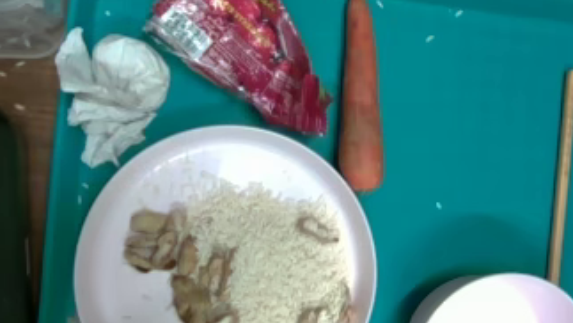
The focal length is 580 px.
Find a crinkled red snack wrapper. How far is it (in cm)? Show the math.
Pixel: (220, 23)
Endpoints: (220, 86), (285, 10)
Span in the image = √((285 - 220)² + (86 - 10)²) = 100 px
Real span ≈ 6.1 cm
Distance = focal length × real span / span in the image = 580 × 6.1 / 100 = 35.4 cm
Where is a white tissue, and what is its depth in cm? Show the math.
Pixel: (114, 84)
Endpoints: (104, 38), (131, 145)
Span in the image = √((131 - 104)² + (145 - 38)²) = 110 px
Real span ≈ 6.5 cm
Distance = focal length × real span / span in the image = 580 × 6.5 / 110 = 34.3 cm
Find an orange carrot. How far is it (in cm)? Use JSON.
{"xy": [359, 141], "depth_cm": 35.6}
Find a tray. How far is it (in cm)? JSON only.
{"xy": [481, 41], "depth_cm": 38.9}
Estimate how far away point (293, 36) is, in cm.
35.4
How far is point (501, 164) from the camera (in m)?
0.393
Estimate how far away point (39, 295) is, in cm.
36.1
